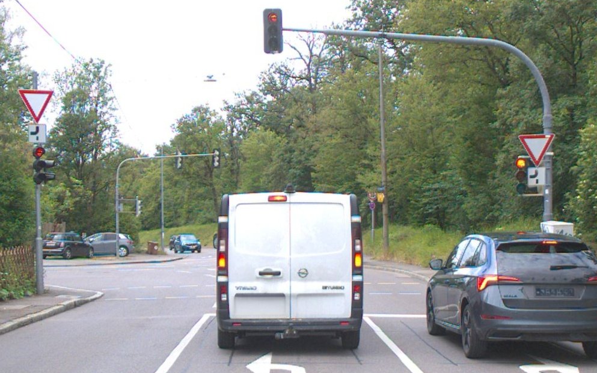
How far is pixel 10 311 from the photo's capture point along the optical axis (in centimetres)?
1758

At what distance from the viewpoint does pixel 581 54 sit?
103 ft

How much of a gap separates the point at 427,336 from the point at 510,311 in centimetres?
323

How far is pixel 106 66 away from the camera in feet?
243

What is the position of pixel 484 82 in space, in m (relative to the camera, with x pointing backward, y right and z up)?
(-40.81, 7.80, 4.14)

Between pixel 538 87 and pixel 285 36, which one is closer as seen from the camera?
pixel 285 36

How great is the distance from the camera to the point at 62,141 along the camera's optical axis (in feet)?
236

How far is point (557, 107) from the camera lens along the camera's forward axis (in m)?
30.0

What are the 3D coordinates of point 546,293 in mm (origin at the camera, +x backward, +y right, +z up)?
(-10900, 2790, -1153)

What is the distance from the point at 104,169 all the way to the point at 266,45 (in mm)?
52284

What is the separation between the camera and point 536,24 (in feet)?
100

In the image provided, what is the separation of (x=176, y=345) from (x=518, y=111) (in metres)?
21.2

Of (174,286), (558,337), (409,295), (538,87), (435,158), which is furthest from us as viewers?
(435,158)

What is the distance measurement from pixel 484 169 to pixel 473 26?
5.55m

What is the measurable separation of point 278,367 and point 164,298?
11793 mm

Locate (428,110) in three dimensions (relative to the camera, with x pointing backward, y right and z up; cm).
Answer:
(-4889, 650, 363)

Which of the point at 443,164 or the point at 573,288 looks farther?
the point at 443,164

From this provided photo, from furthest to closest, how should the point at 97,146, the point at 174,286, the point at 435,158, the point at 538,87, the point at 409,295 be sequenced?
the point at 97,146, the point at 435,158, the point at 538,87, the point at 174,286, the point at 409,295

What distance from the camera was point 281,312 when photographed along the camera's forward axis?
1176 centimetres

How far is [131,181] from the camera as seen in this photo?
75227mm

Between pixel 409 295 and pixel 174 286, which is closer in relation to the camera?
pixel 409 295

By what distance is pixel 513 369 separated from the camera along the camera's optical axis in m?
10.6

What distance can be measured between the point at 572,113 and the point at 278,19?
11039mm
